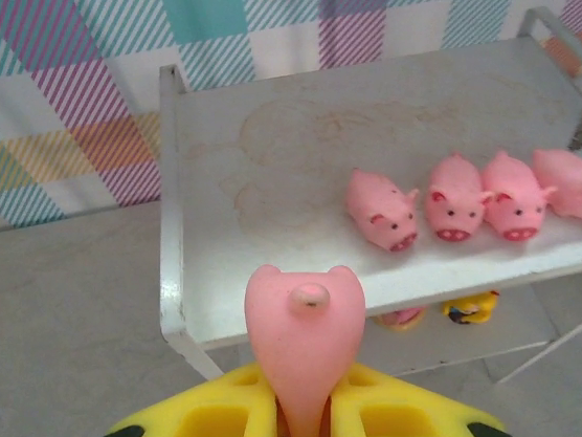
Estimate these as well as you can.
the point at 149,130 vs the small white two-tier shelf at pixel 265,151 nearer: small white two-tier shelf at pixel 265,151
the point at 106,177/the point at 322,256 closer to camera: point at 322,256
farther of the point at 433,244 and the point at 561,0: point at 561,0
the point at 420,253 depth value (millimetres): 225
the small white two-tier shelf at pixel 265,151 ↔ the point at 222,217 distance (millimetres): 58
